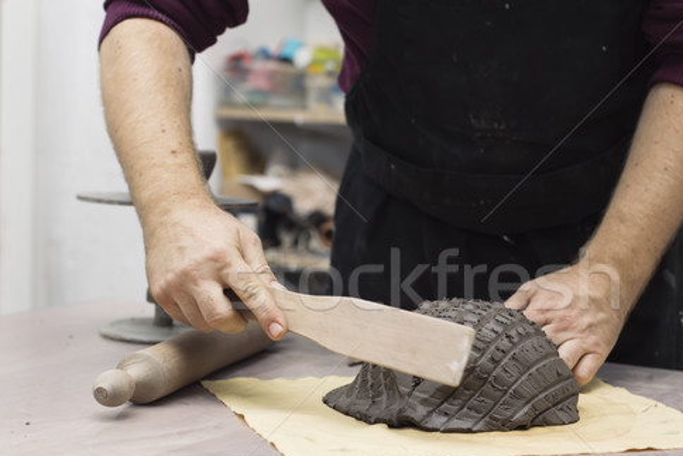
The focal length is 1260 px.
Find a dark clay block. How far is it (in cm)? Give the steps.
Pixel: (484, 387)
Edge pixels: (323, 401), (566, 367)
Size in the image = √((566 - 323)² + (401 - 367)²) = 245 px
Physical size ≈ 20.2 cm
Depth = focal length × physical size / size in the image = 1260 × 20.2 / 245 = 103.9 cm
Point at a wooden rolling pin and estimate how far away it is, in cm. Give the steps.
Pixel: (175, 364)
Edge pixels: (95, 393), (264, 333)
Size in the image = √((264 - 95)² + (393 - 333)²) = 179 px
Physical size ≈ 15.4 cm
Depth = focal length × physical size / size in the image = 1260 × 15.4 / 179 = 108.4 cm
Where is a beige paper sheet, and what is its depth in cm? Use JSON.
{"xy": [381, 444], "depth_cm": 98.1}
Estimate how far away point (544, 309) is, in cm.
118.2
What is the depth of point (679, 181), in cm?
125.5
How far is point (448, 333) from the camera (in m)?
0.98
